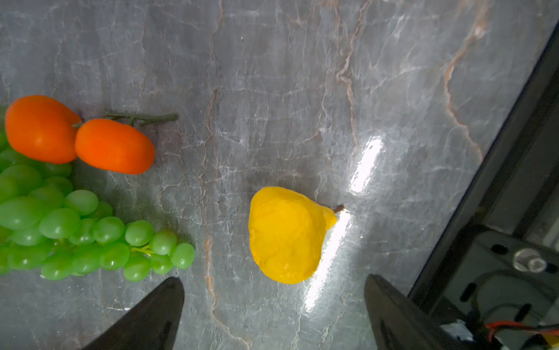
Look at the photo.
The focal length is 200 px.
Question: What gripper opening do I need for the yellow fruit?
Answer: 5cm.

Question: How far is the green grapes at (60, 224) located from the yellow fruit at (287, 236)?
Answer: 15cm.

